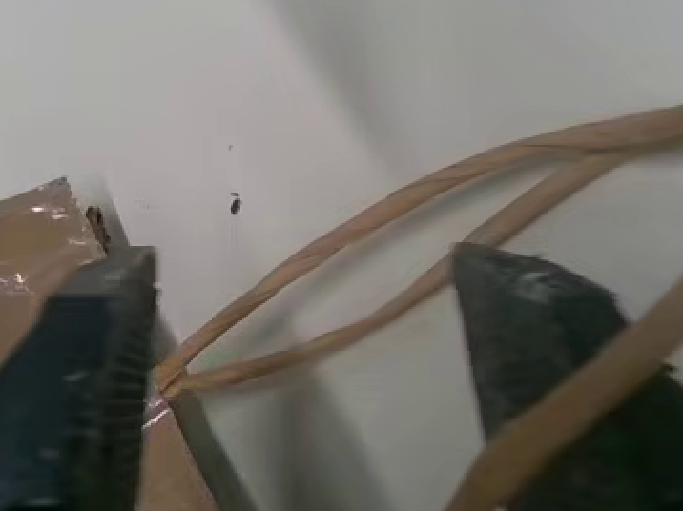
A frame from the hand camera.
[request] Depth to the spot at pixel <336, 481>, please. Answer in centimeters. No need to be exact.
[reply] about 11 cm
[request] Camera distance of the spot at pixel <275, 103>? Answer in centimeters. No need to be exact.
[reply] about 14 cm
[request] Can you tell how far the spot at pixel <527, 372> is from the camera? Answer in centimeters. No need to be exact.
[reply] about 8 cm
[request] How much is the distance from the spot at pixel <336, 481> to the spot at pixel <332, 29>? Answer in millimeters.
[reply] about 80 mm
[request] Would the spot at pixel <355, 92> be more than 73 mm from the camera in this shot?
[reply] yep
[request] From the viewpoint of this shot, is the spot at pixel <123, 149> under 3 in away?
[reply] nope
